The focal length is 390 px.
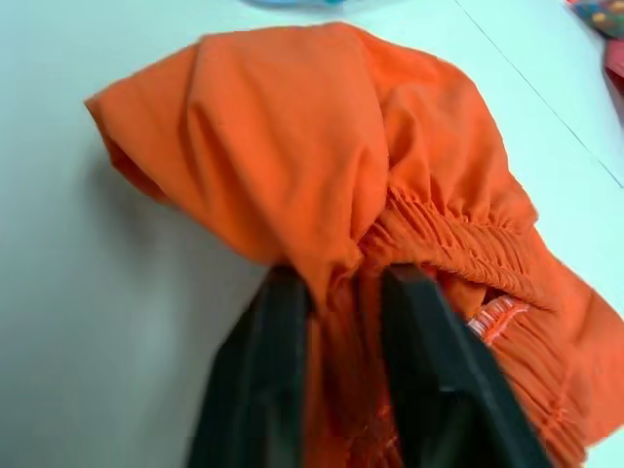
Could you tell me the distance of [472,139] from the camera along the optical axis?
140 mm

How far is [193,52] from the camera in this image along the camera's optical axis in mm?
105

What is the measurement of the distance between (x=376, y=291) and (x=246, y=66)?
2.64 inches

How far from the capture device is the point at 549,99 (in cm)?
30.2

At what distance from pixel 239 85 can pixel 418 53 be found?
94mm

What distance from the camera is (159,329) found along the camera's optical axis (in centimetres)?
12.6

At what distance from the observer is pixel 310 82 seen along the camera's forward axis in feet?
0.344

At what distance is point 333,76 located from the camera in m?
0.110

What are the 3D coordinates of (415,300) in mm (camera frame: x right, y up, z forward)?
(20, -13, 72)

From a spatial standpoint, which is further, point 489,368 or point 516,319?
point 516,319

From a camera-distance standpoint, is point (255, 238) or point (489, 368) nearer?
point (489, 368)

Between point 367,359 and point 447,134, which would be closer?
point 367,359

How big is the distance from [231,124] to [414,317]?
0.060 m

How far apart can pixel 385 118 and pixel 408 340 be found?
0.077 metres

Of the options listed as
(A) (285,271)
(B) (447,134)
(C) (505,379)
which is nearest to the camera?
(C) (505,379)

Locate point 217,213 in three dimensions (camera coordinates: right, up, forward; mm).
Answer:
(-21, 5, 90)

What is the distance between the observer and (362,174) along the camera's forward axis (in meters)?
0.095

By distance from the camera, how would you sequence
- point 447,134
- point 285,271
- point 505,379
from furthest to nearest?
point 447,134 > point 285,271 > point 505,379

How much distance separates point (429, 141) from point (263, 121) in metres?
0.059

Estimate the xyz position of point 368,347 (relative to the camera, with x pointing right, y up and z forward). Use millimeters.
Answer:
(13, -25, 85)

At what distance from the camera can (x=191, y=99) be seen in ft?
0.300

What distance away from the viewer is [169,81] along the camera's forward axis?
0.323ft

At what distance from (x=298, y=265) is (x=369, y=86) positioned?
64 millimetres
